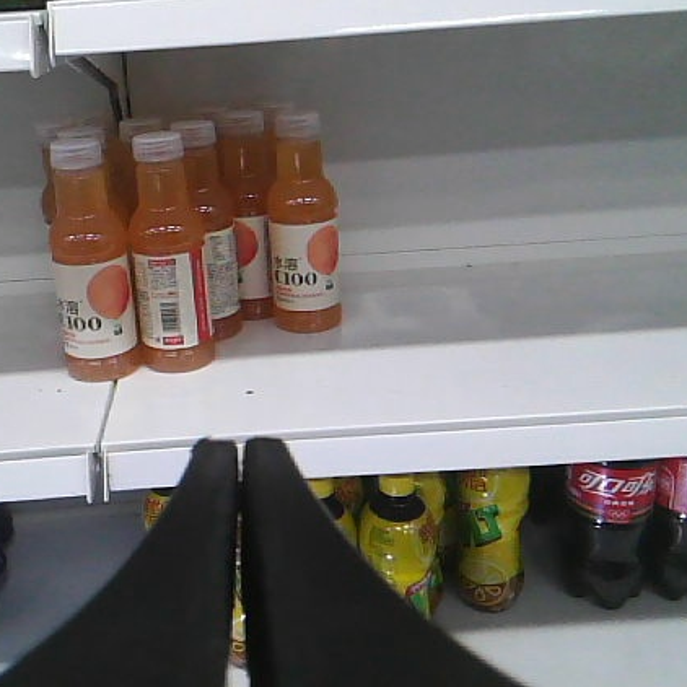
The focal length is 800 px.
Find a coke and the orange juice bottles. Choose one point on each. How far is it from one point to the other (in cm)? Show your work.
Coke: at (611, 503), depth ≈ 75.2 cm
Orange juice bottles: at (189, 243), depth ≈ 64.9 cm
Offset across the image ≈ 45.1 cm
Depth offset = 75.2 − 64.9 = 10.3 cm
Distance = √(offset across the image² + depth offset²) = √(45.1² + 10.3²) = 46.3 cm
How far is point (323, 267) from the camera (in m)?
0.72
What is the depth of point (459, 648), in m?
0.07
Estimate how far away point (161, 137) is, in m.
0.63
